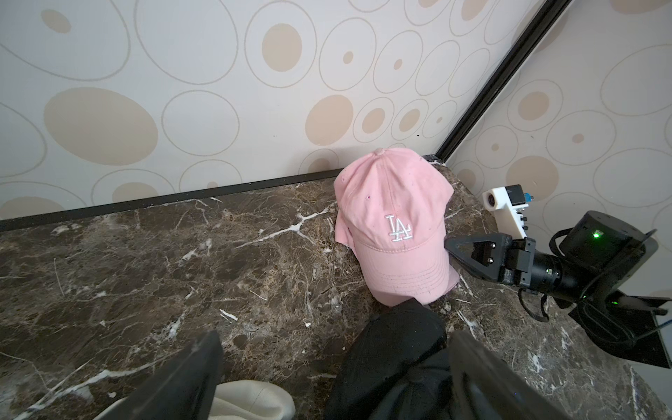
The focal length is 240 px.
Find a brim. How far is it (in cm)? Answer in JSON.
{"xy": [416, 273], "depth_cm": 32.9}
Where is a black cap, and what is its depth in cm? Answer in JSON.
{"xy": [402, 337], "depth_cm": 27.3}
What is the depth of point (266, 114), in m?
0.394
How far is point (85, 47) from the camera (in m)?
0.243
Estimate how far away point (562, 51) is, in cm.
49.6
